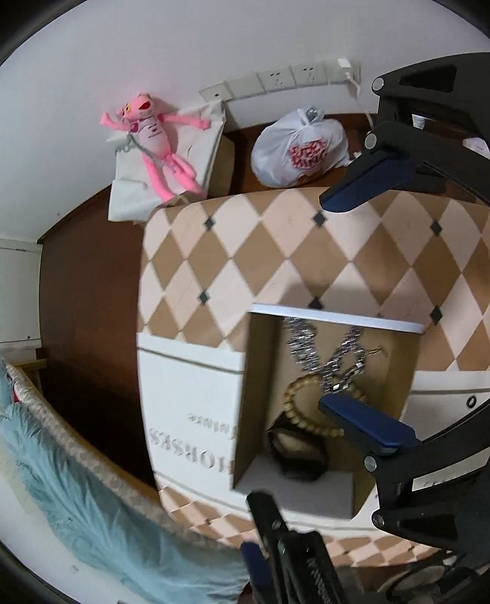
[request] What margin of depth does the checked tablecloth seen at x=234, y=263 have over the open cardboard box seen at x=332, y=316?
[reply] 10.0cm
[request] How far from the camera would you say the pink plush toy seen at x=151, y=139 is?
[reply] 49.1cm
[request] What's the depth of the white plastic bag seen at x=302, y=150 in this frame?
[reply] 46.2cm
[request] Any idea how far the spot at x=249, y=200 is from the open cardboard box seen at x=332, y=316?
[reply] 16.0cm
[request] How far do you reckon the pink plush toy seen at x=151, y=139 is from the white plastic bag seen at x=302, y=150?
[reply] 42.3cm
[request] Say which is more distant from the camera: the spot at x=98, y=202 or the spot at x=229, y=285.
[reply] the spot at x=98, y=202
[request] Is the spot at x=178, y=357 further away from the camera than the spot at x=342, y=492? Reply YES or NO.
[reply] YES
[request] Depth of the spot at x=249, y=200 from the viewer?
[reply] 23.0cm
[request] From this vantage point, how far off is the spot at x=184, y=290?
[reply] 25.9cm
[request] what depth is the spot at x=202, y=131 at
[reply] 53.9cm
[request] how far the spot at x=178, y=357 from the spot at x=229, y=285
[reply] 10.9cm
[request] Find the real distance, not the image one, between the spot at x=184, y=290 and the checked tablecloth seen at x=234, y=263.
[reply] 6.9cm
